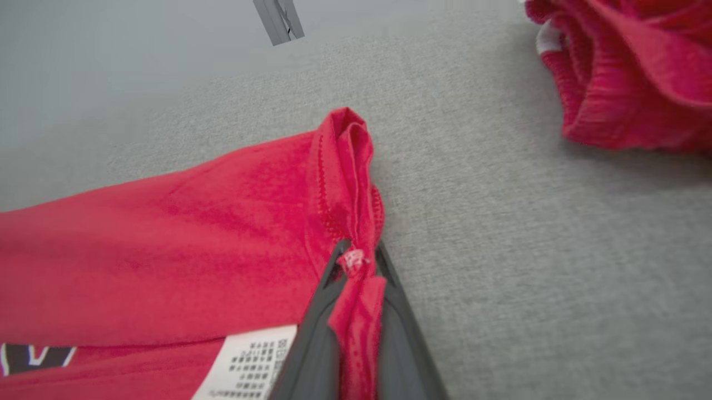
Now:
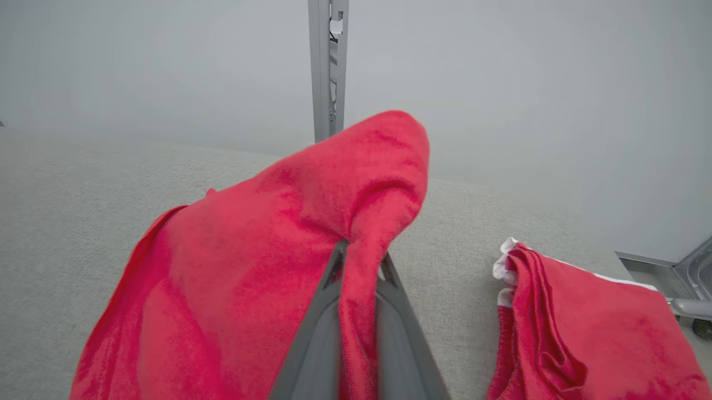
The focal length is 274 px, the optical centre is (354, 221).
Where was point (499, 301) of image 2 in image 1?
[540, 48]
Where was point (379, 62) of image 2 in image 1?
out of view
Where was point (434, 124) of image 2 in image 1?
out of view
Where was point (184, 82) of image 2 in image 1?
[120, 49]
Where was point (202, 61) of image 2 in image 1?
[125, 14]
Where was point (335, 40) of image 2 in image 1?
out of view
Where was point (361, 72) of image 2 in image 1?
out of view
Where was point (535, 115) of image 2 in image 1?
out of view
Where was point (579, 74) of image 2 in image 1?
out of view
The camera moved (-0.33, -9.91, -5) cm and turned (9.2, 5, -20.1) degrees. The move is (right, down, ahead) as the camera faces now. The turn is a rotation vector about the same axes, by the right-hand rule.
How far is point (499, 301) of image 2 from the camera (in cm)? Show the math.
Same point in image 1: (540, 48)
Lens distortion: small
With the camera's turn undone = (540, 48) rotated by (-9.2, -5, 20.1) degrees = (532, 171)
Disparity in y = 171 − 301 = -130 px
Pixels from centre = 171 − 221 = -50 px
Depth = (focal length × move down − pixels from centre × move ahead) ÷ disparity = (274 × (-9.91) − (-50) × (-5)) ÷ (-130) = (-2715.34 − 250) ÷ (-130) = -2965.34 ÷ (-130) = 22.8 cm
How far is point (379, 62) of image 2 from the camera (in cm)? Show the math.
Same point in image 1: out of view, so can't triangulate
Estimated depth ≈ 52.8 cm
